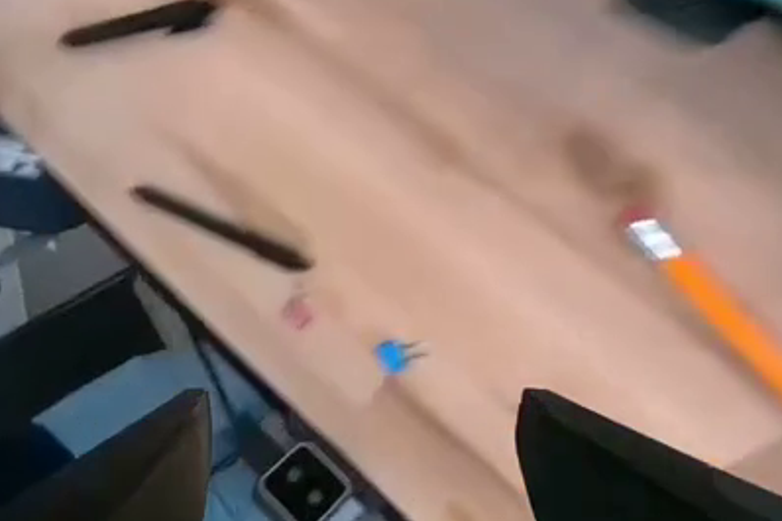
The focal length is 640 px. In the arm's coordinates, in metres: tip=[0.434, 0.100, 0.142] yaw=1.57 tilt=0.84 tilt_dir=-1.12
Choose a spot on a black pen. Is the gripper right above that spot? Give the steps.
Black pen: at (262, 244)
Where the gripper would land: (684, 155)
Offset right in the image ≈ -0.174 m
Offset up in the image ≈ -0.107 m
Image right, in the arm's axes = (cos(yaw), sin(yaw)) = (cos(1.57), sin(1.57)) = (0.001, 1.000)
Image up, in the arm's axes = (-sin(yaw), cos(yaw)) = (-1.000, 0.001)
Move = offset right × image right + offset up × image up = -0.174 × (0.001, 1.000) + (-0.107) × (-1.000, 0.001) = (0.107, -0.174) m
New position = tip + move = (0.434, 0.100) + (0.107, -0.174) = (0.541, -0.074) m
Length of the move = √(0.107² + (-0.174)²) = 0.204 m
Lined up (within 0.02 m)? 0.204 ≥ 0.02, so no
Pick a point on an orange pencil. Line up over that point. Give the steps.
Orange pencil: at (694, 282)
Where the gripper would land: (684, 155)
Offset right in the image ≈ 0.017 m
Offset up in the image ≈ -0.038 m
Image right, in the arm's axes = (cos(yaw), sin(yaw)) = (cos(1.57), sin(1.57)) = (0.001, 1.000)
Image up, in the arm's axes = (-sin(yaw), cos(yaw)) = (-1.000, 0.001)
Move = offset right × image right + offset up × image up = 0.017 × (0.001, 1.000) + (-0.038) × (-1.000, 0.001) = (0.038, 0.017) m
New position = tip + move = (0.434, 0.100) + (0.038, 0.017) = (0.472, 0.117) m
Length of the move = √(0.038² + 0.017²) = 0.042 m
Lined up before moving (within 0.02 m)? 0.042 ≥ 0.02, so no
